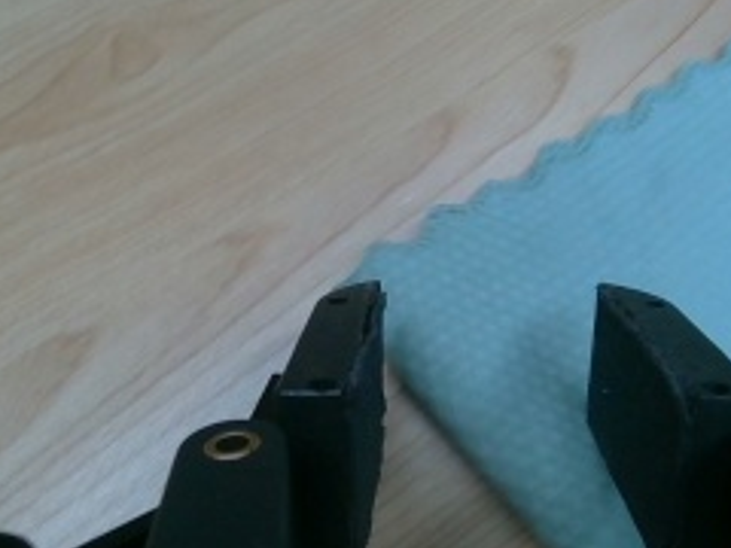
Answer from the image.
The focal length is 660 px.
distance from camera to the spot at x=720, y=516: 6.7 cm
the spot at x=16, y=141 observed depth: 14.7 cm
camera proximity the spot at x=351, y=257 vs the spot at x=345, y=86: The spot at x=351, y=257
